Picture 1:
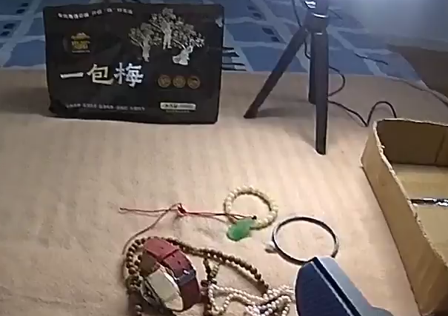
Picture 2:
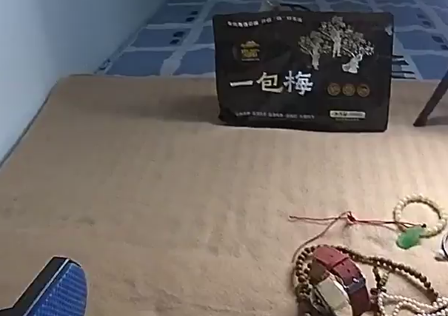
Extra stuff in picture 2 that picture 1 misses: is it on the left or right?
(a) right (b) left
(b) left
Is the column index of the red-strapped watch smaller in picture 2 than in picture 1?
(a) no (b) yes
(a) no
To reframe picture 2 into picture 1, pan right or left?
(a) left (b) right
(b) right
